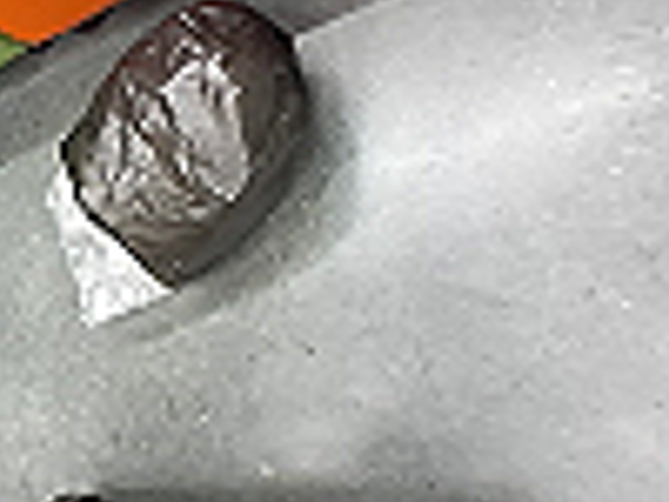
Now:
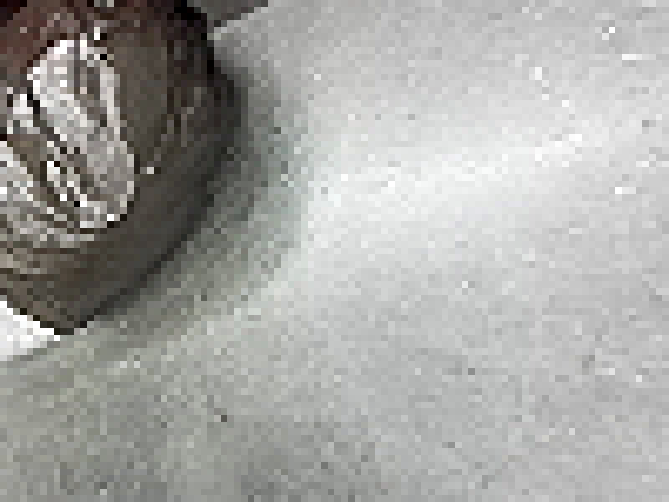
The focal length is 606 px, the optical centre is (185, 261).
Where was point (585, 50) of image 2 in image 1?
[588, 65]
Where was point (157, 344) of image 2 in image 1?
[247, 297]
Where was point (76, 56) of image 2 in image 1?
[203, 75]
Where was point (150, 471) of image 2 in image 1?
[245, 397]
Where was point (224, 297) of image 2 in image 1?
[302, 258]
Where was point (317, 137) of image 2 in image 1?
[378, 130]
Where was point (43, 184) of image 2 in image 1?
[178, 173]
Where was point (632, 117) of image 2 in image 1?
[622, 115]
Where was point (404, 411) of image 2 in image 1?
[453, 336]
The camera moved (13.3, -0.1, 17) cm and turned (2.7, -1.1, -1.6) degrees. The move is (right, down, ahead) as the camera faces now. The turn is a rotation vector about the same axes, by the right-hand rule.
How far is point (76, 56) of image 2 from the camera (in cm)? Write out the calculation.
Same point in image 1: (203, 75)
Lens distortion: small
With the camera's turn undone = (203, 75) rotated by (-2.7, 1.1, 1.6) degrees = (219, 106)
Parallax in x = 219 - 76 = 143 px
Pixels from centre = 219 - 185 = 34 px
Depth = (focal length · move right - pixels from centre · move ahead) / parallax = (606 · 13.3 - 34 · 17) / 143 = (8059.8 - 578) / 143 = 7481.8 / 143 = 52.3 cm
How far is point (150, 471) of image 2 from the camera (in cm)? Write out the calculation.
Same point in image 1: (245, 397)
Lens distortion: small
With the camera's turn undone = (245, 397) rotated by (-2.7, 1.1, 1.6) degrees = (253, 429)
Parallax in x = 253 - 150 = 103 px
Pixels from centre = 253 - 185 = 68 px
Depth = (focal length · move right - pixels from centre · move ahead) / parallax = (606 · 13.3 - 68 · 17) / 103 = (8059.8 - 1156) / 103 = 6903.8 / 103 = 67.0 cm
